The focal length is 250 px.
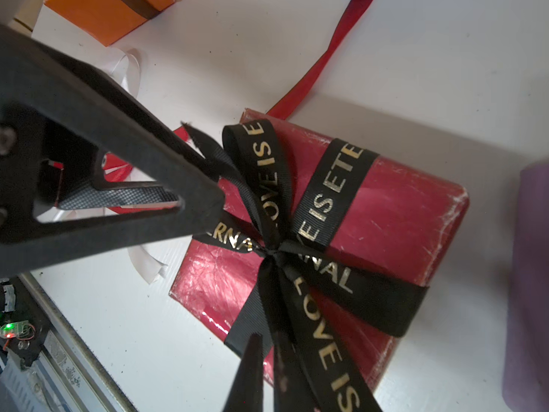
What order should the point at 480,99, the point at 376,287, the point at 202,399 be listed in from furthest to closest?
1. the point at 202,399
2. the point at 480,99
3. the point at 376,287

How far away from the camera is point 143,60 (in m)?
0.316

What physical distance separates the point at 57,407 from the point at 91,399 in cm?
6.5

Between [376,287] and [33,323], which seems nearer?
[376,287]

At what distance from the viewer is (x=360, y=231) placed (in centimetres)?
12.8

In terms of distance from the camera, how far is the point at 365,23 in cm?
22.0

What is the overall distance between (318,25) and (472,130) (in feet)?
0.509

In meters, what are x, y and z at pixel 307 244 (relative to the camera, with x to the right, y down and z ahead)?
(0.017, 0.019, 0.136)

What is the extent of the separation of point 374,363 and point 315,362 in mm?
37

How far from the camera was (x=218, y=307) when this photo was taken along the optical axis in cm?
15.2

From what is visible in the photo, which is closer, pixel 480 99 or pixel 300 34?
pixel 480 99

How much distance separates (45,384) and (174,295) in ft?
1.054

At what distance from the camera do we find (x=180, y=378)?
9.64 inches

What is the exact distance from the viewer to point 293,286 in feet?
0.382

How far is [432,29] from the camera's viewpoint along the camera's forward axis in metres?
0.202

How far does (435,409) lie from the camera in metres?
0.175

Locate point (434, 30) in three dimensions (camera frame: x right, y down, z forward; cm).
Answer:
(12.4, -12.8, 20.1)
